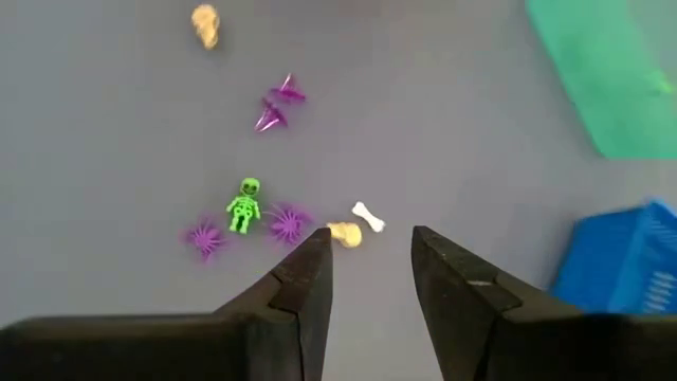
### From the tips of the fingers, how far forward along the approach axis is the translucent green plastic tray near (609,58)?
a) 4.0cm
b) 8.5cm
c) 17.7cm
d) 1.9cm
c) 17.7cm

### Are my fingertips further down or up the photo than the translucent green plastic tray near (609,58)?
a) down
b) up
a) down

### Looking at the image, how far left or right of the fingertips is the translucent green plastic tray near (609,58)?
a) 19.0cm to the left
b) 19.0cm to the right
b) 19.0cm to the right

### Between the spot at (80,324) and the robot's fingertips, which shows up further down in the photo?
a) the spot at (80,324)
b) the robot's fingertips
a) the spot at (80,324)

